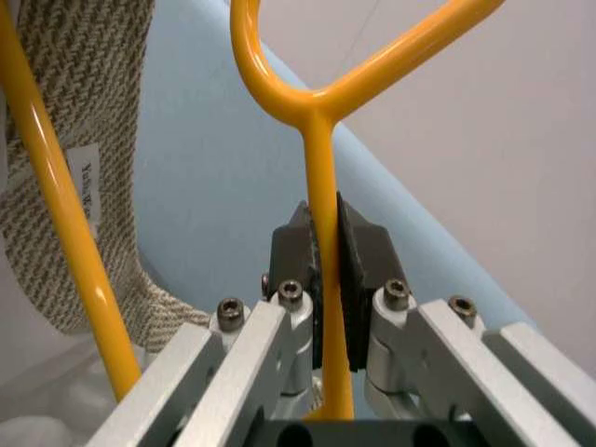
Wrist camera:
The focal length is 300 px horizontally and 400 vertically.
Is the gap between the camera and the surface at [424, 277] smaller than 900 mm? Write 1 for yes and 0 for no. Answer: 1
Range to the surface at [250, 41], in millimeters? No need to be exact. Leave out the unit. Answer: 117
Could you check if the surface at [384, 23] is closer to the camera than 300 mm? Write 1 for yes and 0 for no. Answer: 0
How far is the surface at [513, 108] from where the picture was taken, in millimeters? No need to be exact. Leave out the unit. Answer: 543
